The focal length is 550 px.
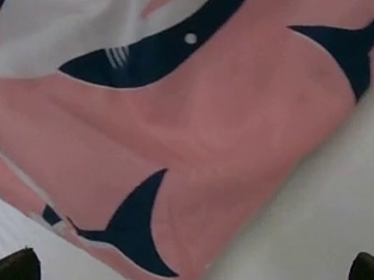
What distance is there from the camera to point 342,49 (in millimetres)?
229

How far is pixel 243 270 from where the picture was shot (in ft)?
0.818

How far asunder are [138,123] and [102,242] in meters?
0.053

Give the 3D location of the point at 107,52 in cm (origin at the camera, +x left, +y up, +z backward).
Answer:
(3.4, 3.7, -23.9)

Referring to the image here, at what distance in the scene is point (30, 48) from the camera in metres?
0.243

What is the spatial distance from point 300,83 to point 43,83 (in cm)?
10.9

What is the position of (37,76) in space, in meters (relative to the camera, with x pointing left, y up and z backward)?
(0.064, 0.027, -0.243)

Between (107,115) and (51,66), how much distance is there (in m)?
0.032

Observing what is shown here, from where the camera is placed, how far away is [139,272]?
9.27 inches

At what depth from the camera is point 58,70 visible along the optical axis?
24.3 cm

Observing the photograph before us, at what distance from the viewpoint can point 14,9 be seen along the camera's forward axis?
24.6cm

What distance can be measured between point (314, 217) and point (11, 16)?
0.159 metres

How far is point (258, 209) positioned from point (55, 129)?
0.304 feet

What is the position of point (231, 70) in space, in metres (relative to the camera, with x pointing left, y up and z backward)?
(-0.019, 0.029, -0.234)

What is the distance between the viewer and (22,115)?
0.789ft

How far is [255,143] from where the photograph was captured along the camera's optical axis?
228 millimetres

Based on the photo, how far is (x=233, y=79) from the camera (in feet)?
0.768

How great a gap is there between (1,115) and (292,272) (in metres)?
0.145
